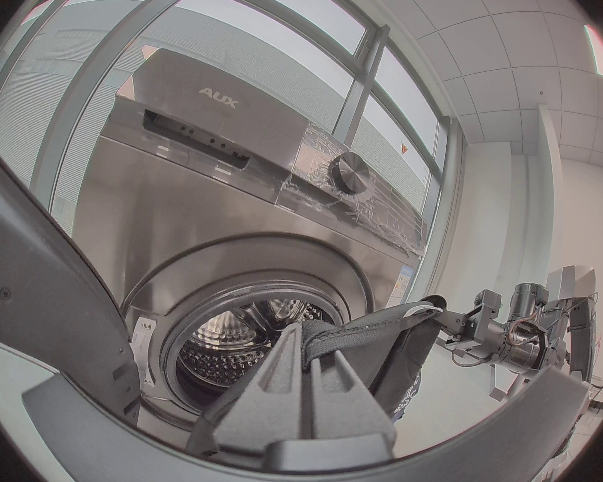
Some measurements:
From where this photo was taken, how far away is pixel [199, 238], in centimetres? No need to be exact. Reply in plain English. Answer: The range from the camera to pixel [199, 238] is 17 centimetres.
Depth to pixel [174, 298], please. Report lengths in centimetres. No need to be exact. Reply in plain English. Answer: Relative to the camera, pixel [174, 298] sits at a depth of 18 centimetres.
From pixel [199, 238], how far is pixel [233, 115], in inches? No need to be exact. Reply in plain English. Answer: As the crow flies, pixel [199, 238] to pixel [233, 115] is 5 inches.
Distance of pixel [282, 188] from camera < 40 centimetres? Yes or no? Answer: Yes
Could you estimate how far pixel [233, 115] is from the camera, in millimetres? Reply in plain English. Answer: The depth of pixel [233, 115] is 148 millimetres.
